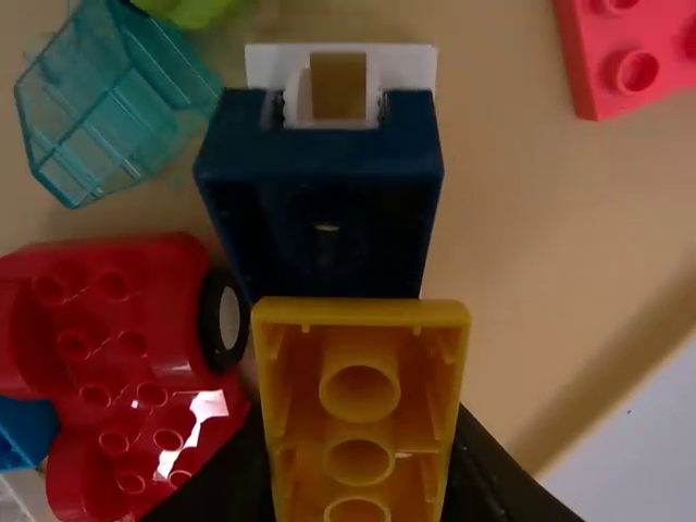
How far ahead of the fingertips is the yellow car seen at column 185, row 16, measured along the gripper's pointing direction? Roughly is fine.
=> Something like 2 centimeters.
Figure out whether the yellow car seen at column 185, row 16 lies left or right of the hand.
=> Hmm, left.
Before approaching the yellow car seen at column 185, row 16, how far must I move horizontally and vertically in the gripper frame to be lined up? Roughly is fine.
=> Shift 3 centimeters left and 8 centimeters up.
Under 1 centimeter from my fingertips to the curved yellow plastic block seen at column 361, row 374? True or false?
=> False
